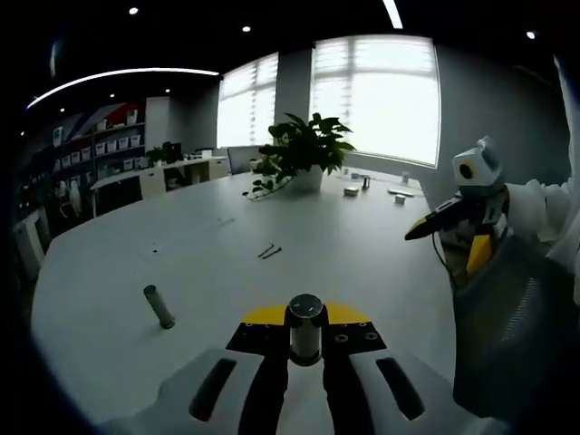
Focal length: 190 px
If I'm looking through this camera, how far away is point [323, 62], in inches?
79.5 in
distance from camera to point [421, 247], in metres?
0.421 m
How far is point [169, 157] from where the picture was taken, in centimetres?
272.0 cm
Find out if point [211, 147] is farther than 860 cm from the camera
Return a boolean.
false
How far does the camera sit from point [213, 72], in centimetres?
274.5 cm
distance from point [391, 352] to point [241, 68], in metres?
4.377 m
